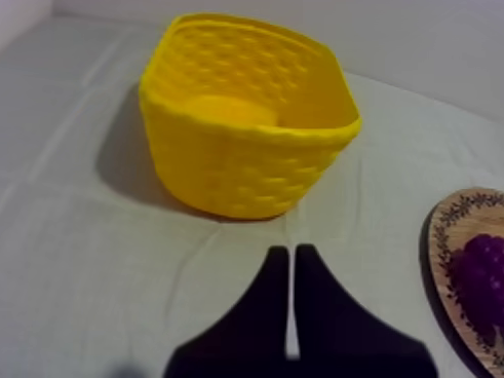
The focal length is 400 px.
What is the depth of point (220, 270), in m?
0.33
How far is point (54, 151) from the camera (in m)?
0.38
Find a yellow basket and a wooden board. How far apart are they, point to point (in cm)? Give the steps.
Yellow basket: at (248, 110), depth ≈ 50.5 cm
Wooden board: at (478, 211), depth ≈ 47.9 cm
Offset across the image ≈ 32.9 cm
Depth offset = 50.5 - 47.9 = 2.6 cm
Total distance = sqrt(offset across the image^2 + depth offset^2) = sqrt(32.9^2 + 2.6^2) = 33.0 cm
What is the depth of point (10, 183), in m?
0.33
